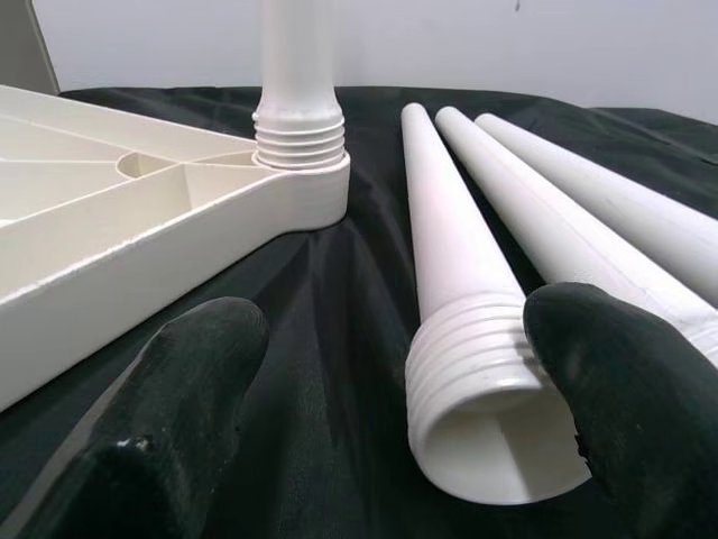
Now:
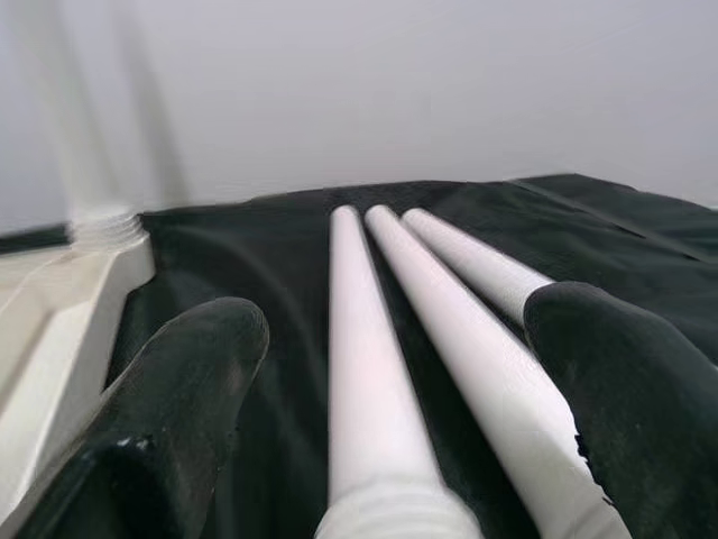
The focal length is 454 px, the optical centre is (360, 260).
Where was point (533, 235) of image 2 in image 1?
[612, 153]
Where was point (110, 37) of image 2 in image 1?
out of view
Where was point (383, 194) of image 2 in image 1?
[454, 98]
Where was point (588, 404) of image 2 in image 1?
on the gripper
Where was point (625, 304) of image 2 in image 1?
on the gripper
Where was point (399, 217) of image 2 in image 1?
[472, 120]
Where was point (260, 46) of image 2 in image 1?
out of view
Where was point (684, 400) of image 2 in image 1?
on the gripper
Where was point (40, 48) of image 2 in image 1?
out of view
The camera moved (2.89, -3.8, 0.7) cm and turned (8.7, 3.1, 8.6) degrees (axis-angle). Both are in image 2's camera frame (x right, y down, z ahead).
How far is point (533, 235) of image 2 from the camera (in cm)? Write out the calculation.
Same point in image 1: (612, 153)
Lens distortion: small
With the camera's turn undone = (612, 153) rotated by (-8.7, -3.1, -8.6) degrees = (562, 193)
Shift in y = 193 - 235 = -42 px
Pixels from centre = 193 - 260 = -67 px
Depth = (focal length × move down - pixels from centre × move ahead) / shift = (454 × (-3.8) - (-67) × 0.7) / (-42) = (-1725.2 - (-46.9)) / (-42) = -1678.3 / (-42) = 40.0 cm
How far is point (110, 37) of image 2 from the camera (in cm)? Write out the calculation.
Same point in image 1: out of view, so can't triangulate
Estimated depth ≈ 48.5 cm
